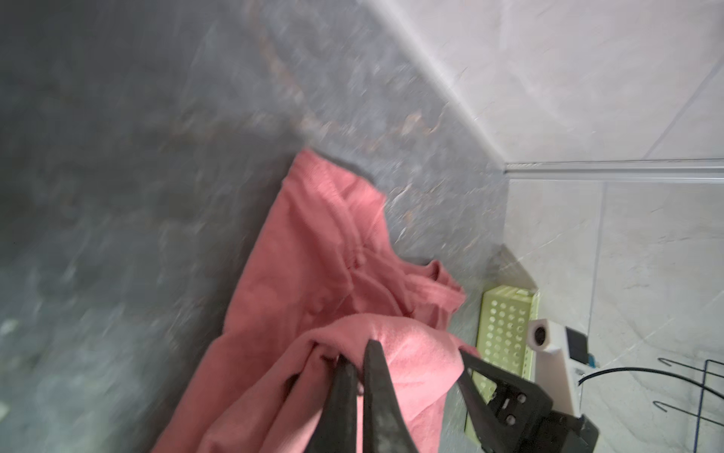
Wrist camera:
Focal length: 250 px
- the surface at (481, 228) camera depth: 0.458 m
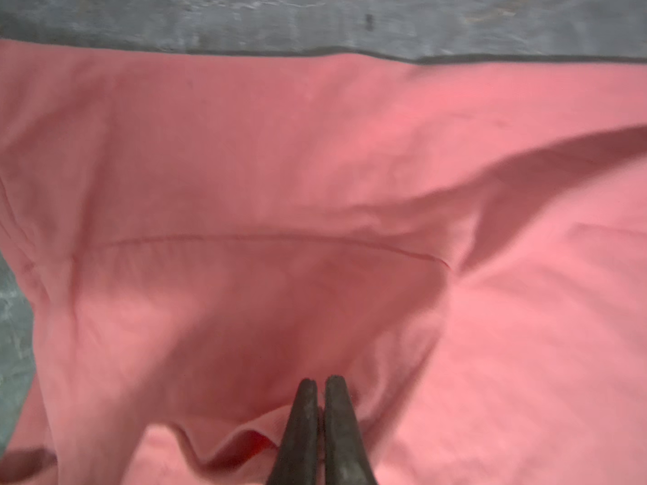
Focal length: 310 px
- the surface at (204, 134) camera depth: 0.165 m
